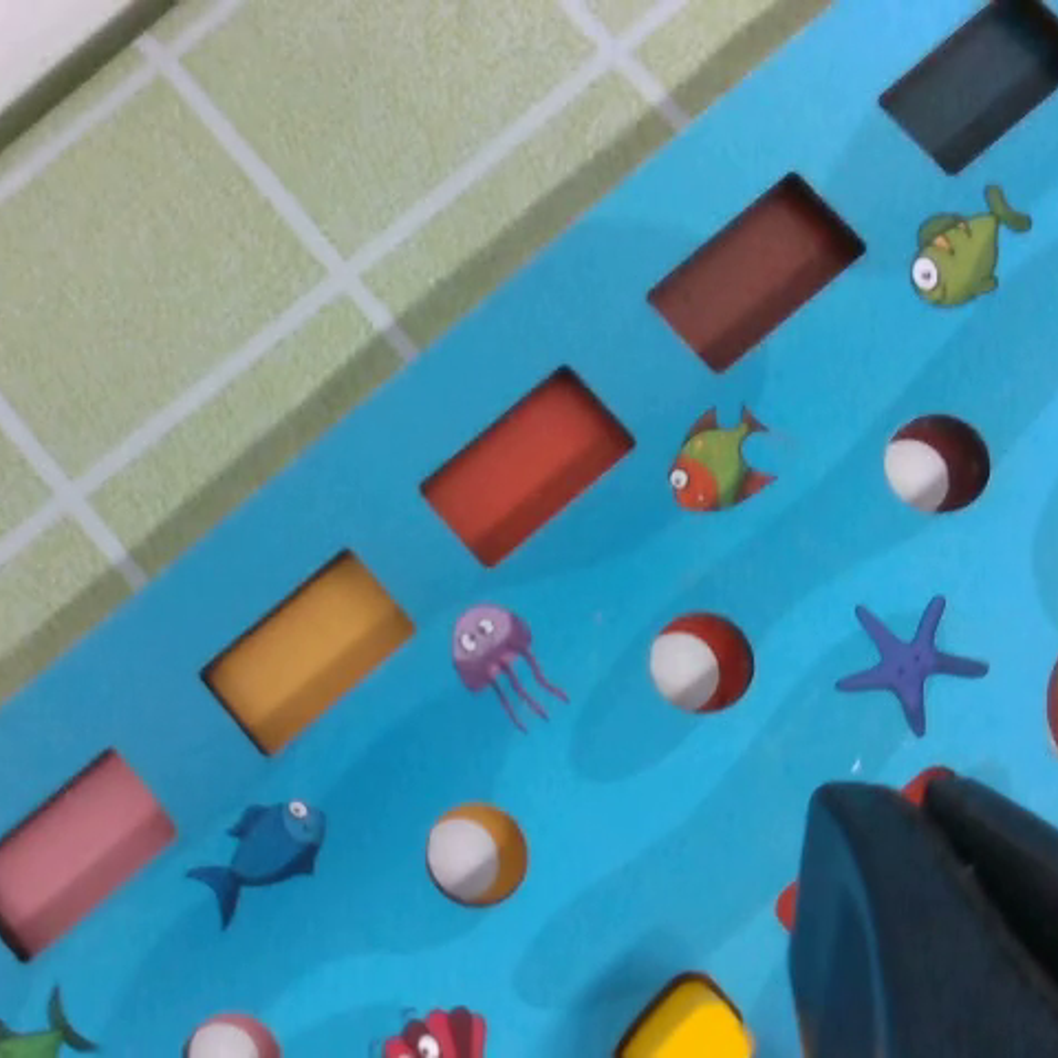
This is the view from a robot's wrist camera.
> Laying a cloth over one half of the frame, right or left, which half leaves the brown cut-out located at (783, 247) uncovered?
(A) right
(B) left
B
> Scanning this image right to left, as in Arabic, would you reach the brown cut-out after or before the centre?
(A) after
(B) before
B
